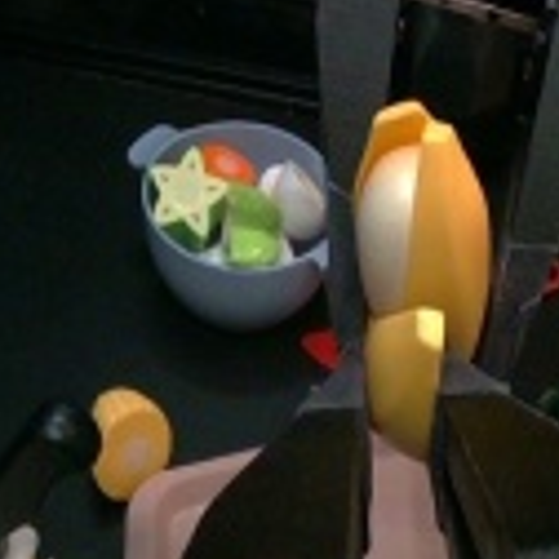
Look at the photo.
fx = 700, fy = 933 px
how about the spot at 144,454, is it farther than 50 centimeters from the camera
no

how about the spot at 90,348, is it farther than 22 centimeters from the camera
yes

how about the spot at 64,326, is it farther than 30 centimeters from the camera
yes

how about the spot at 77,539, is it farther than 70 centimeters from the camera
no

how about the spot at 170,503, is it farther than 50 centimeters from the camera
no

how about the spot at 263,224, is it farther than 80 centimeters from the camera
no

